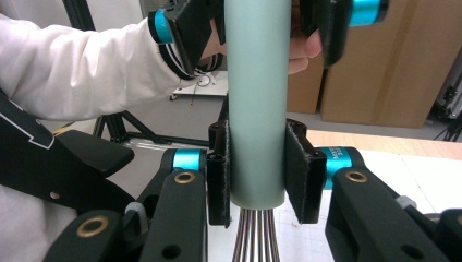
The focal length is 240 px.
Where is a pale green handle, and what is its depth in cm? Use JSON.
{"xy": [257, 22], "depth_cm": 8.2}
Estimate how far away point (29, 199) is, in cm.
36.8
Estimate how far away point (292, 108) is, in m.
2.11
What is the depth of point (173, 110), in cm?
222.0
